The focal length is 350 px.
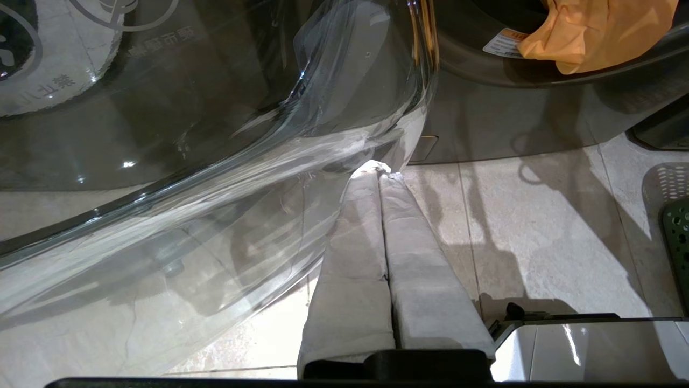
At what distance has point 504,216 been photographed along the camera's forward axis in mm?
728

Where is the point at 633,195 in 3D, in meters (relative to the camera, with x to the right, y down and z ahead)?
(0.635, -0.007, 0.745)

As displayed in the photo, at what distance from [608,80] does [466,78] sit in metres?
0.222

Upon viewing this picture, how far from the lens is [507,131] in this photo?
623 mm

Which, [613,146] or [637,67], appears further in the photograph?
[613,146]

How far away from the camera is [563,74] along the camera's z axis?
0.443 m

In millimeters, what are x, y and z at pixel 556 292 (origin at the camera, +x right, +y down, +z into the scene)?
(424, 186, 681)

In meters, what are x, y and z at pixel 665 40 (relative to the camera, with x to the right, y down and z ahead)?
(0.425, -0.208, 0.450)

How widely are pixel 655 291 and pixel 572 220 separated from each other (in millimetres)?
202

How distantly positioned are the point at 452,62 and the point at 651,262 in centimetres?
63.3

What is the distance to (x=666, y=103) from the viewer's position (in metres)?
0.608

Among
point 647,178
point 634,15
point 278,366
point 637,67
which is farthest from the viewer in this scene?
point 647,178

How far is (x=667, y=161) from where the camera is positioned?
2.529ft

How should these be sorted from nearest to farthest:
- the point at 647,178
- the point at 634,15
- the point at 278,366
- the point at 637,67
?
the point at 634,15 < the point at 637,67 < the point at 278,366 < the point at 647,178

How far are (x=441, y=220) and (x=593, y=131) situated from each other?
13.63 inches

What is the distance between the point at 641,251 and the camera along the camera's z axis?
707 millimetres

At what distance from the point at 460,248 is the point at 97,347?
0.718 meters

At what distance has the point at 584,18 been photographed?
0.393 metres

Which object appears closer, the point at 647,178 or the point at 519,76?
the point at 519,76

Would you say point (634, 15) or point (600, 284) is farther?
point (600, 284)

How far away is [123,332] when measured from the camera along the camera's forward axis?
646 mm

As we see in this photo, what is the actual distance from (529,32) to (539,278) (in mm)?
477

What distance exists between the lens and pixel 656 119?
27.67 inches
